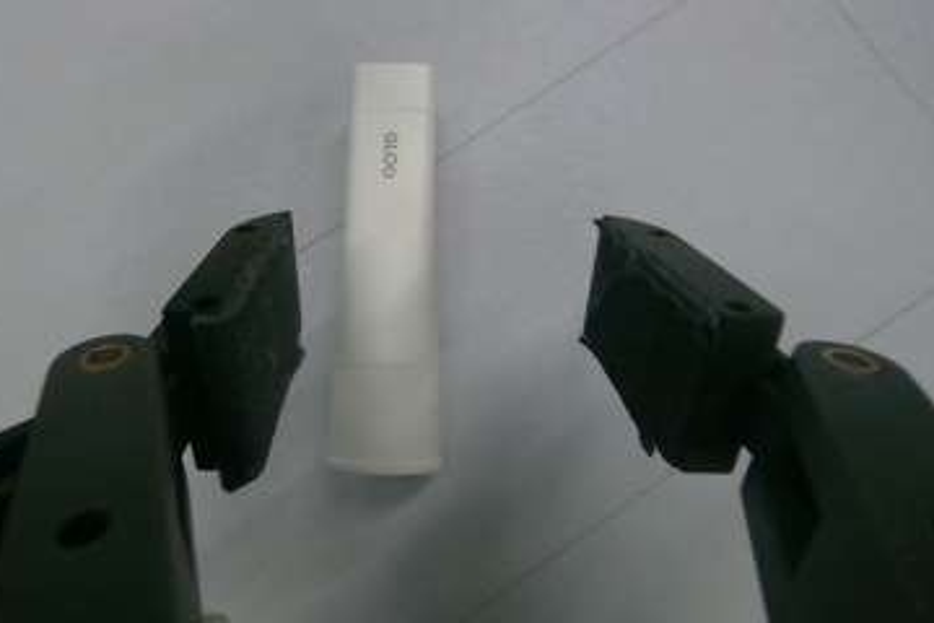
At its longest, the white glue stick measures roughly 3.5 inches.
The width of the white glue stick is 0.8 inches.
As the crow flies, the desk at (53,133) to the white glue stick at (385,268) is 3.9 inches.
